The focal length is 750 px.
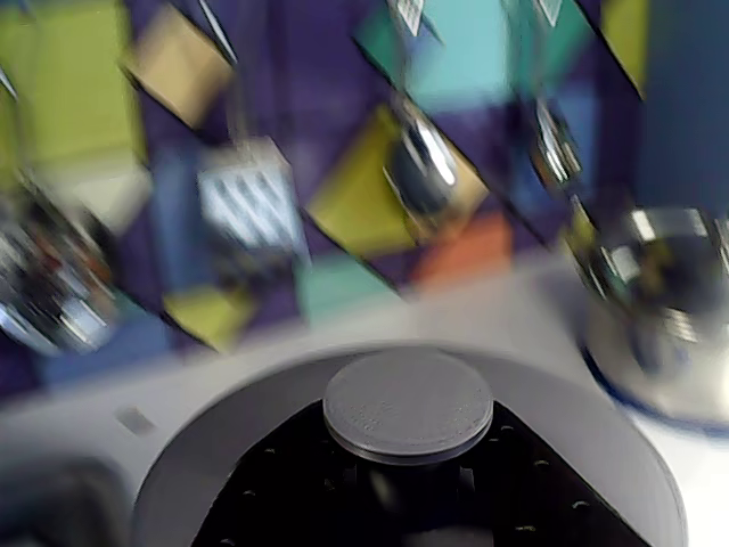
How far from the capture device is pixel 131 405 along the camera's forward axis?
0.283m

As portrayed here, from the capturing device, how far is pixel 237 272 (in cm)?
31.2

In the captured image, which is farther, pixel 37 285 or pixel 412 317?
pixel 412 317

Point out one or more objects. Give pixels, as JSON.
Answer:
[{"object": "dark-gray lid", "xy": [218, 451]}]

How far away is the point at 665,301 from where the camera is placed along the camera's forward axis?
0.269 m

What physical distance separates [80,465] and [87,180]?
0.101 metres

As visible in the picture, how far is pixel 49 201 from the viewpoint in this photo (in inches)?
10.16

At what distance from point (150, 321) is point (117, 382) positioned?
1.11 inches

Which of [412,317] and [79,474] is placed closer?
[79,474]

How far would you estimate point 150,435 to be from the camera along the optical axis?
0.264 meters

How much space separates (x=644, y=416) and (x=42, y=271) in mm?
220

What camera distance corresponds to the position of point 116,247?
28.3 centimetres

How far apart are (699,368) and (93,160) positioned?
0.226m

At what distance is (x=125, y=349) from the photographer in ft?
0.980

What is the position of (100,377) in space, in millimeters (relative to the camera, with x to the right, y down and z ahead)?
(-117, 44, 296)

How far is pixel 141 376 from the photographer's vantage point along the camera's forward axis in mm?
302

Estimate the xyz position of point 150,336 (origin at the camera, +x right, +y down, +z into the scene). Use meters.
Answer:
(-0.098, 0.028, 0.303)
